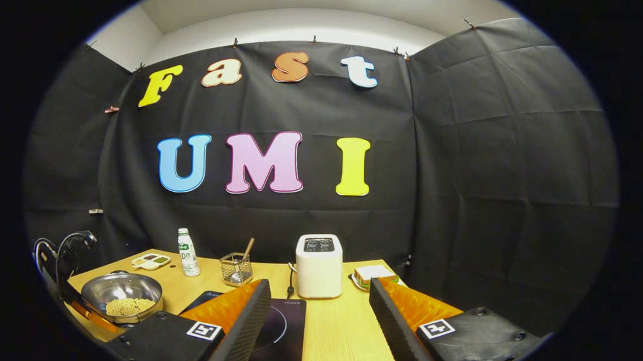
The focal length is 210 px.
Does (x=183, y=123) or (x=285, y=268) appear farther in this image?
(x=183, y=123)

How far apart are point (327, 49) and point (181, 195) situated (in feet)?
4.26

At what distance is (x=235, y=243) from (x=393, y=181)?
0.88m

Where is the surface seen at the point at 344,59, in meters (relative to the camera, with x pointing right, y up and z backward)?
(0.140, 0.860, -1.052)

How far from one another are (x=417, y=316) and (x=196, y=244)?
1.08 metres

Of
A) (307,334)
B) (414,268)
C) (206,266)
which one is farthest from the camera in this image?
(414,268)

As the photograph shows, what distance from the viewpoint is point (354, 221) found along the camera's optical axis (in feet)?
3.19

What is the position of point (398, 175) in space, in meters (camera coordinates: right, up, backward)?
(0.404, 0.032, -1.017)

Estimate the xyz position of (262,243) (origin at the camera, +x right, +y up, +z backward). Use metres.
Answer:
(-0.284, -0.345, -0.911)

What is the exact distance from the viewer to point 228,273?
54.3 centimetres

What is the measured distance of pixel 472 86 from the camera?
0.69 meters

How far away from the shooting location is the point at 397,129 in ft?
3.42

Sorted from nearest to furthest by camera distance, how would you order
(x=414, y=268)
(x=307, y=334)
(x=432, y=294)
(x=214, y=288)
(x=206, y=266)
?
(x=307, y=334)
(x=214, y=288)
(x=206, y=266)
(x=432, y=294)
(x=414, y=268)

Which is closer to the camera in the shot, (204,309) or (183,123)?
(204,309)

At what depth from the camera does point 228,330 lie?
0.07m

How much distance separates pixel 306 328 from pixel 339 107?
3.487 ft

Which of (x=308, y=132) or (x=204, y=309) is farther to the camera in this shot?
(x=308, y=132)

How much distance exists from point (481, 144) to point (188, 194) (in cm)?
141.2

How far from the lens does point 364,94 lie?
1040 millimetres

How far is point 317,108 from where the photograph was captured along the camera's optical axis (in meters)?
1.00

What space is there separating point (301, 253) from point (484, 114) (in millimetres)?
989

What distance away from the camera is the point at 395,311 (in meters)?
0.08

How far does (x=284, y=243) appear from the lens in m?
0.92
